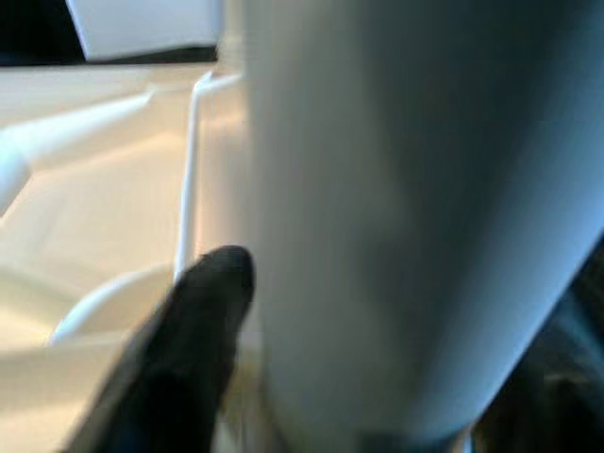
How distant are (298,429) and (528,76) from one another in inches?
2.66

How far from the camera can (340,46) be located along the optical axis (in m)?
0.043

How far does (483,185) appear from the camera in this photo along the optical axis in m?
0.047

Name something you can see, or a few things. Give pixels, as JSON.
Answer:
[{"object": "leg", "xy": [406, 217]}]

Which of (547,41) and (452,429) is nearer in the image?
(547,41)

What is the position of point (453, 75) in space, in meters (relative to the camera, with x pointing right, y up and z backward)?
(0.016, 0.016, -0.041)

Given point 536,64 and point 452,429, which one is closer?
point 536,64

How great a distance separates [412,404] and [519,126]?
0.141 ft

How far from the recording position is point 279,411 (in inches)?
2.94

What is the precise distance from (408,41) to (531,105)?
1.5 centimetres

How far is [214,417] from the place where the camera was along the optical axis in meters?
0.062

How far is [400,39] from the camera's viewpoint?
0.131 ft

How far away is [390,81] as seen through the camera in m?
0.040

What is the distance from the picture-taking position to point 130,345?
0.065m

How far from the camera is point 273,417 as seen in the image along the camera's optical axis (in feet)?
0.251

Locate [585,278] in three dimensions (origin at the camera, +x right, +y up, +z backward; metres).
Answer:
(0.045, -0.009, -0.060)
